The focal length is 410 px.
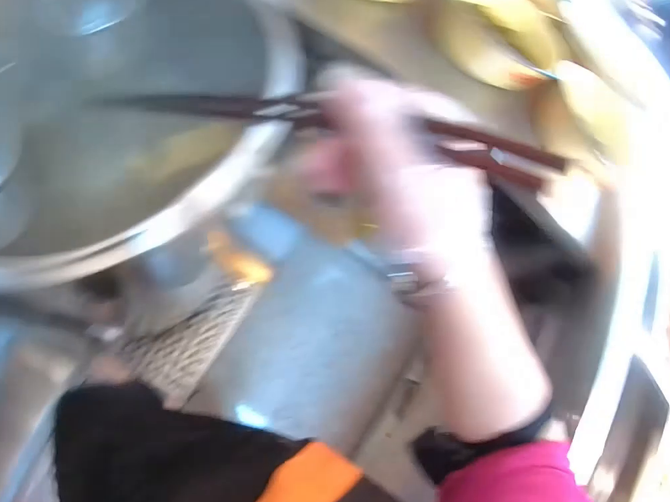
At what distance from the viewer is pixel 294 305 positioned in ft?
4.34

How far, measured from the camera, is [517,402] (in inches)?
9.90

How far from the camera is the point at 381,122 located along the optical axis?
18.2 centimetres

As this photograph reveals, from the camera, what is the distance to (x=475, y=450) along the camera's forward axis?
27.8cm

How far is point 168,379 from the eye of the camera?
3.411ft

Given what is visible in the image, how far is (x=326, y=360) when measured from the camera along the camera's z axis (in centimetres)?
125.0
